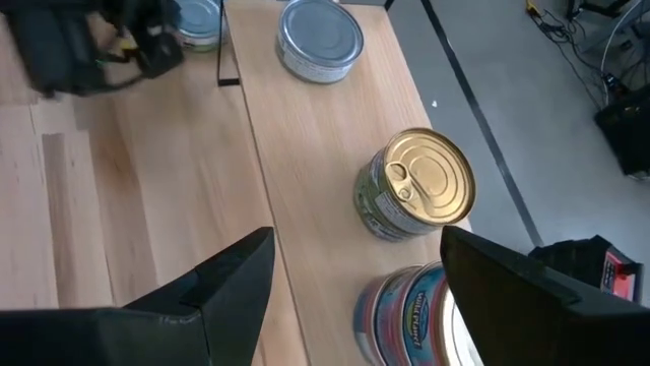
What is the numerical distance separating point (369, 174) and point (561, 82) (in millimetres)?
2643

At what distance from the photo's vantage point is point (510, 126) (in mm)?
1946

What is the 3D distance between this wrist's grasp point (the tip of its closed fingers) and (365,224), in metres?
0.19

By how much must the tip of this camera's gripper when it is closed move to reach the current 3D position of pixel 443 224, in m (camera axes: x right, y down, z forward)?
(0.075, 0.013, 0.141)

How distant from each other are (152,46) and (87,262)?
23.9 centimetres

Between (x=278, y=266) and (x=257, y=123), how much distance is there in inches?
7.44

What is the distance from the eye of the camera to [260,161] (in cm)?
29.2

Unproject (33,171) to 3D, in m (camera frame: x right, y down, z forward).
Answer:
(-0.322, -0.012, 0.352)

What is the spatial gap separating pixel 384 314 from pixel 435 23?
87.67 inches

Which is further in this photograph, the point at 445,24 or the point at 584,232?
the point at 445,24

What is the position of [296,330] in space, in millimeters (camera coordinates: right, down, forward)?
(-42, 175, 388)

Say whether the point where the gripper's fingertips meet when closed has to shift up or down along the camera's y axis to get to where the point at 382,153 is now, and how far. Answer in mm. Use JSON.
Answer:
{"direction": "up", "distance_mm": 42}

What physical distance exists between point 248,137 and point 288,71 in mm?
148

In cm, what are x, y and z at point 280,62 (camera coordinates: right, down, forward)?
(-5.1, -12.1, 33.1)

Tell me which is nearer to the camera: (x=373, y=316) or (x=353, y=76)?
(x=373, y=316)

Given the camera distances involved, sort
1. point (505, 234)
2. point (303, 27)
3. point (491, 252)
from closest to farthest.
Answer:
point (491, 252), point (303, 27), point (505, 234)

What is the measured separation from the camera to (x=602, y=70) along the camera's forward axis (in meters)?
2.43

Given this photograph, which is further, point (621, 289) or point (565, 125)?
point (565, 125)

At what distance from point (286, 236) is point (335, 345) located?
9.4cm

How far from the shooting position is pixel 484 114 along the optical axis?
6.267ft

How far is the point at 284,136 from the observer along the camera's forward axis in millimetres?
305

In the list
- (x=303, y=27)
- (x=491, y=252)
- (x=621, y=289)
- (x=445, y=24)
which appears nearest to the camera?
(x=491, y=252)

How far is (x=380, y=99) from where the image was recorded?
1.169 ft

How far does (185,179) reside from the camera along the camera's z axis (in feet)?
1.32

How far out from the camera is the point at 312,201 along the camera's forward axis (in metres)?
0.29

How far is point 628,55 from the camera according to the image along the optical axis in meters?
2.34

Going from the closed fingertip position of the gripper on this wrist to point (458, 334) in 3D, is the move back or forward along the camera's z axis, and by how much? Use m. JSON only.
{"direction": "forward", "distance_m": 0.050}
